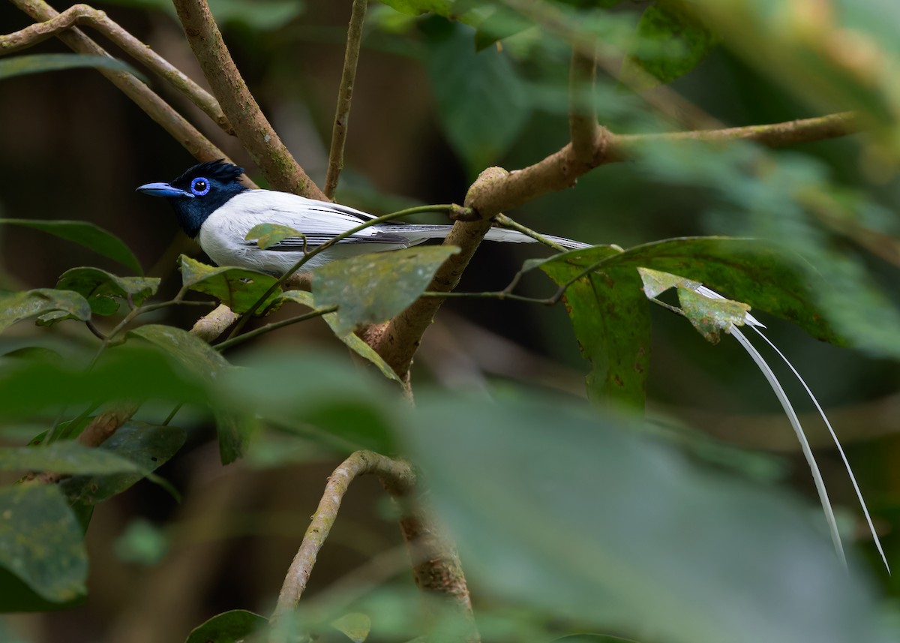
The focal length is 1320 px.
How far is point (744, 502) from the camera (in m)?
0.420
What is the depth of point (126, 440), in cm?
63.5
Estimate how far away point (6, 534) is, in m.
0.522
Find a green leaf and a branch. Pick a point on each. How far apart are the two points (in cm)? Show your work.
Green leaf: at (739, 274), depth ≈ 64.1 cm
Branch: at (628, 149), depth ≈ 60.4 cm
Difference in the image plane ≈ 8.1 cm
Depth difference = 64.1 − 60.4 = 3.7 cm
Straight-line distance = √(difference in the image plane² + depth difference²) = √(8.1² + 3.7²) = 8.9 cm
